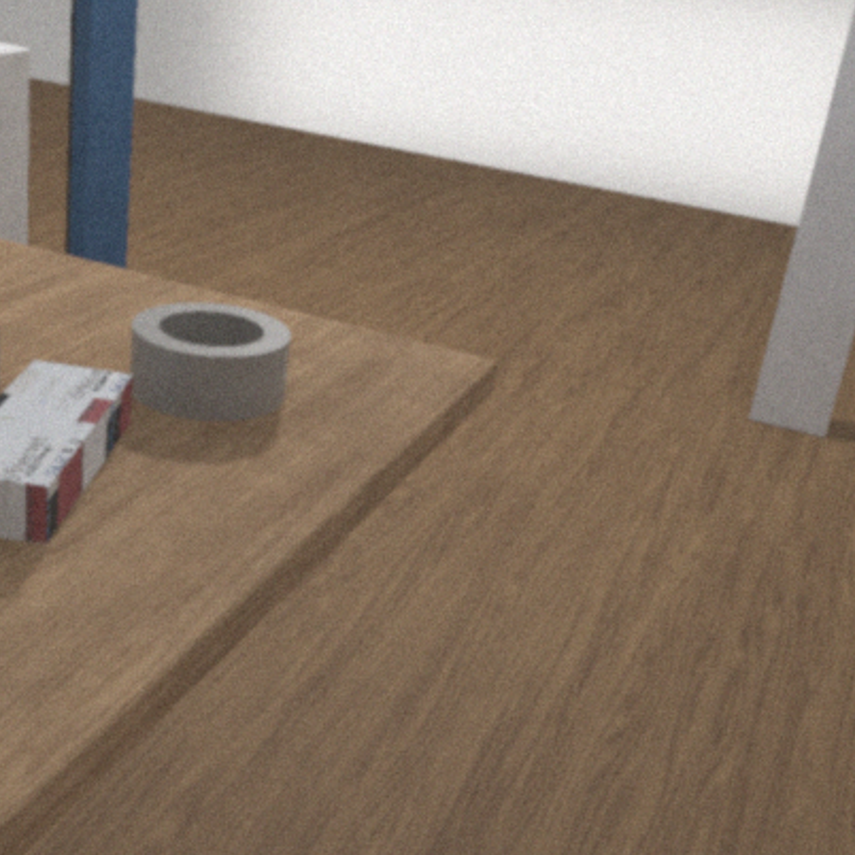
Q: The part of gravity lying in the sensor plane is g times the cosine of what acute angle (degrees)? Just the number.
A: 23
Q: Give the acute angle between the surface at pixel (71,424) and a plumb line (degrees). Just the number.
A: 90
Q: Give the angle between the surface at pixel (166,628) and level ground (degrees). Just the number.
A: 0
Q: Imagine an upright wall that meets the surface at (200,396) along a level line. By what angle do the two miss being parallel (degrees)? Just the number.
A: 0
